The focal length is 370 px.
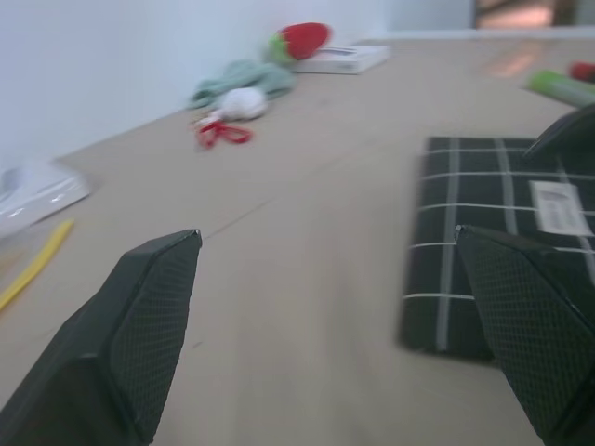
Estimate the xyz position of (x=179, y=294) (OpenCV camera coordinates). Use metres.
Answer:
(-0.027, 0.016, 0.084)

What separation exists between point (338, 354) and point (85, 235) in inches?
10.96

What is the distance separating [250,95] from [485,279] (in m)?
0.49

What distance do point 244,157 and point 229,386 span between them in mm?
290

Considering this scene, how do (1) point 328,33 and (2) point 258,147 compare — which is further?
(1) point 328,33

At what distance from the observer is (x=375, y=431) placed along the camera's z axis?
15.2cm

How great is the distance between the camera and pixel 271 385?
180mm

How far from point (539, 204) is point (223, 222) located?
0.23 meters

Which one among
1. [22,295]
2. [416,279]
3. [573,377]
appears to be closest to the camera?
[573,377]

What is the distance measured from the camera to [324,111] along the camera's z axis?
0.50 m

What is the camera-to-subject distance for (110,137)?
0.59 m

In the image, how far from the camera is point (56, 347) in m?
0.06

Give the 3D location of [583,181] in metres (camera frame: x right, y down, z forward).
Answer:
(0.190, -0.029, 0.240)

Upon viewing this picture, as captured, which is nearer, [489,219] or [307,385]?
[307,385]

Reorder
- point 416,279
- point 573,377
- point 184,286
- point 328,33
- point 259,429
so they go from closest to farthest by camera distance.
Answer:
point 573,377
point 184,286
point 259,429
point 416,279
point 328,33

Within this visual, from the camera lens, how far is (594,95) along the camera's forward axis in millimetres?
366

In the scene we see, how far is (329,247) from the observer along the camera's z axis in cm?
25.9

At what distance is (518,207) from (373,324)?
123 mm

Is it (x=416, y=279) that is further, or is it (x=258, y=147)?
(x=258, y=147)

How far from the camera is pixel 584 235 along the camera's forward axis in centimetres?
20.4

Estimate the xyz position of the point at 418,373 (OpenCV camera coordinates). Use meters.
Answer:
(0.057, 0.069, 0.171)

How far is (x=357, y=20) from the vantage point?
824mm

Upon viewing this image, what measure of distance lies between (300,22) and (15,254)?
646 millimetres
